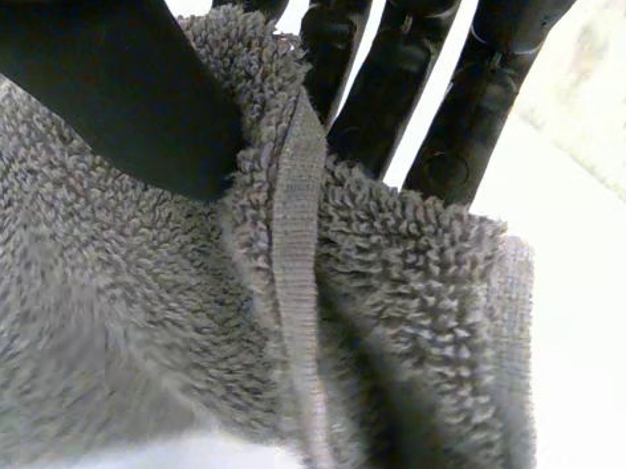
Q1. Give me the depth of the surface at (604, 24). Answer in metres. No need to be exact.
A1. 0.59 metres.

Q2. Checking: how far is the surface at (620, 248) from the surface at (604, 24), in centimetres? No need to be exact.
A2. 25 centimetres.

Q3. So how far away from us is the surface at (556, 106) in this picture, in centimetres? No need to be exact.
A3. 63 centimetres.

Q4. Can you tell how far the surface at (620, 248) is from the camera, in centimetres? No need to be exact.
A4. 52 centimetres.

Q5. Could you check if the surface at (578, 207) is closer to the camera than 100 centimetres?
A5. Yes.

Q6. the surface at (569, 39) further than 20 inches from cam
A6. Yes.

